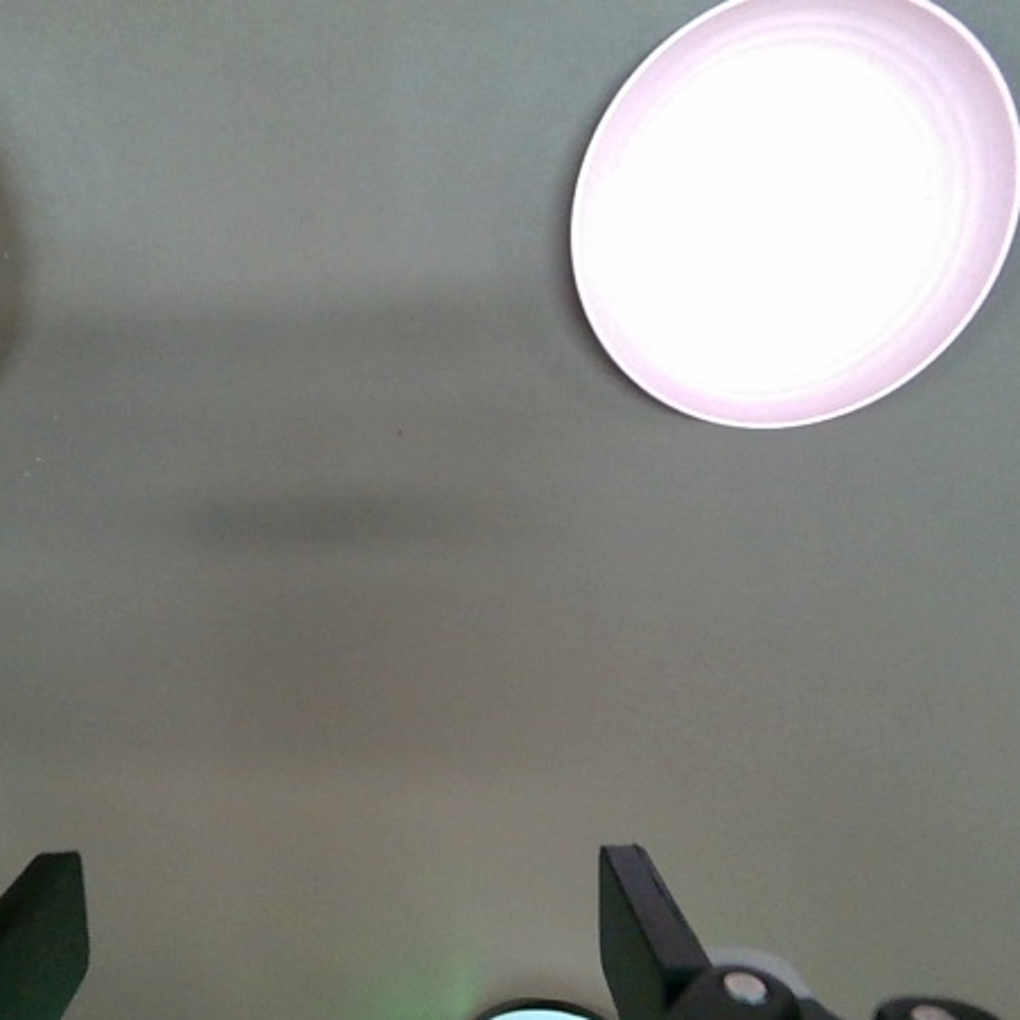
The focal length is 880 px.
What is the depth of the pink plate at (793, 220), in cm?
39.2
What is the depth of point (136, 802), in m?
0.64
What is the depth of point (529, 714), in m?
0.55
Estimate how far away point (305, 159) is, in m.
0.45
